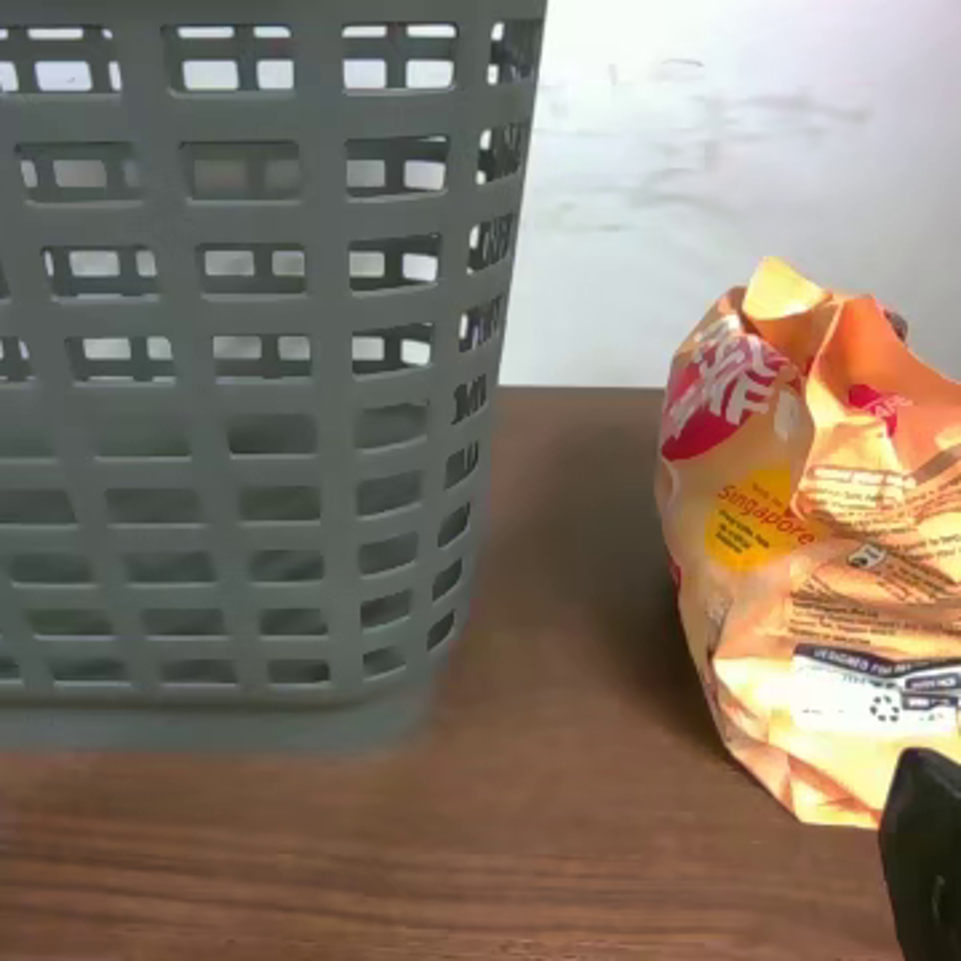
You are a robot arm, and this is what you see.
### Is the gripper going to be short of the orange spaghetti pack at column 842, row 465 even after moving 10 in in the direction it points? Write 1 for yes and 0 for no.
0

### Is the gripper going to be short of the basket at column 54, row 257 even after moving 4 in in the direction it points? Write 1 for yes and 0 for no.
1

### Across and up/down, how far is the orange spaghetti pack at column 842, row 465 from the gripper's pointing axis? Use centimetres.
11.4 cm right, then 2.9 cm down

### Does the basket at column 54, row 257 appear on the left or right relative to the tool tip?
left

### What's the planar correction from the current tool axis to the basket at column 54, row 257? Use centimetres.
9.4 cm left, then 3.3 cm up

